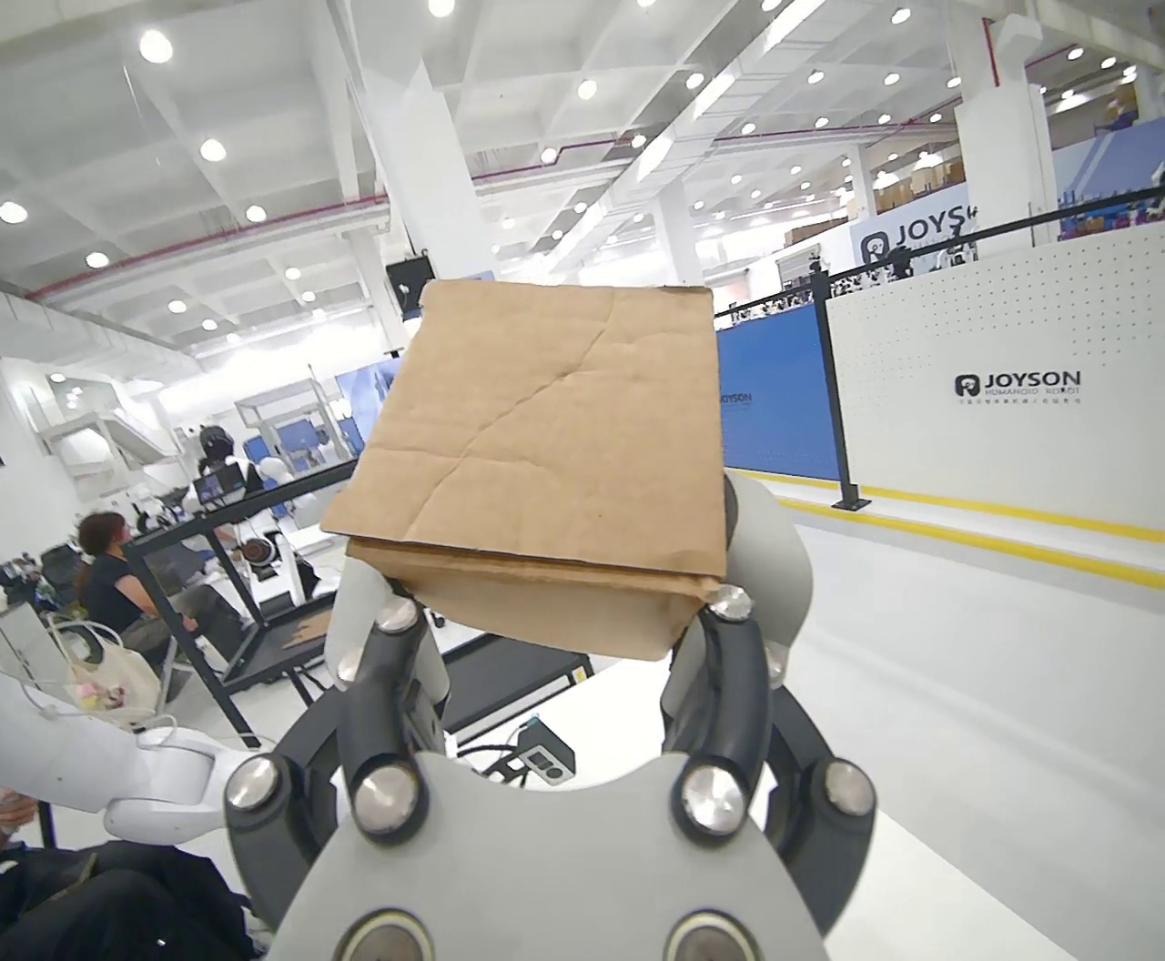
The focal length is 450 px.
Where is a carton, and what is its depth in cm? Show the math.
Position in the image: (554, 438)
Opposite edges: (358, 465), (724, 475)
Size in the image = √((724 − 358)² + (475 − 465)²) = 366 px
True size ≈ 7.9 cm
Distance from the camera = focal length × true size ÷ size in the image = 450 × 7.9 ÷ 366 = 9.7 cm
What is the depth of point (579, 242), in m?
6.374
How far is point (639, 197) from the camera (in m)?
5.603
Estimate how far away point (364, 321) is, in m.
4.979
